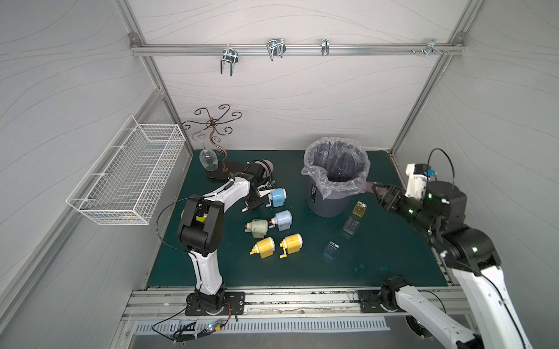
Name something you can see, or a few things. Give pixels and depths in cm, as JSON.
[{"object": "bright blue shavings tray", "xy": [332, 249], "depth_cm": 87.8}, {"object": "small yellow pencil sharpener", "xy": [265, 247], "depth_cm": 80.4}, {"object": "yellow transparent shavings tray", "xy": [360, 208], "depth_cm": 99.8}, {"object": "yellow white pencil sharpener", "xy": [290, 245], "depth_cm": 81.1}, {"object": "dark oval glass rack", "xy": [221, 172], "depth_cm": 111.6}, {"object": "clear plastic bin liner", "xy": [339, 167], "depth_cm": 97.6}]
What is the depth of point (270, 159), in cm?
111.9
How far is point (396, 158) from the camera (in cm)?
128.1
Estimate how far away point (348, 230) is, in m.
0.919
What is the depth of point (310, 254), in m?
0.862
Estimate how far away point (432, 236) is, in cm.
43.7
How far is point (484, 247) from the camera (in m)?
0.399
